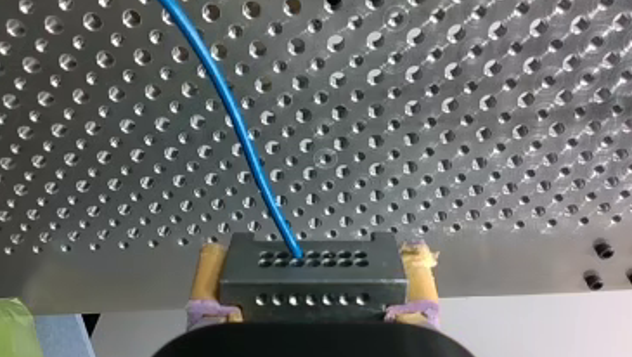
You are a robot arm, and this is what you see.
How far away from the viewer does the dark connector located at (x=309, y=274) sit (cm)? Return JSON. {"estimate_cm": 11.0}
Nearer to camera: pixel (x=132, y=37), or pixel (x=96, y=340)? Return JSON. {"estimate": "pixel (x=132, y=37)"}
i need the depth for pixel (x=612, y=149)
Report lengths in cm. Return JSON. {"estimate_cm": 30.0}
